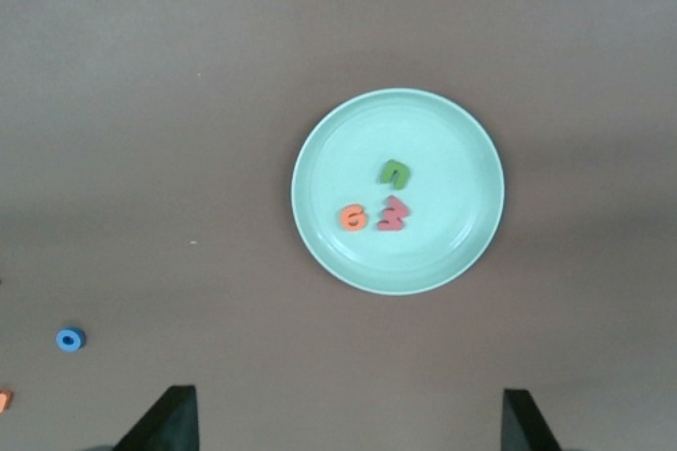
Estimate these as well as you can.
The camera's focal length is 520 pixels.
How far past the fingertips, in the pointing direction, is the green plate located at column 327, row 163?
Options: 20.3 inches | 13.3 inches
13.3 inches

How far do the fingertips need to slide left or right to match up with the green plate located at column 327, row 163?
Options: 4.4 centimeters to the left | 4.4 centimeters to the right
4.4 centimeters to the left

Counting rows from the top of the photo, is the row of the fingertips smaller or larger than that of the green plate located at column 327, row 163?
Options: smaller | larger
larger

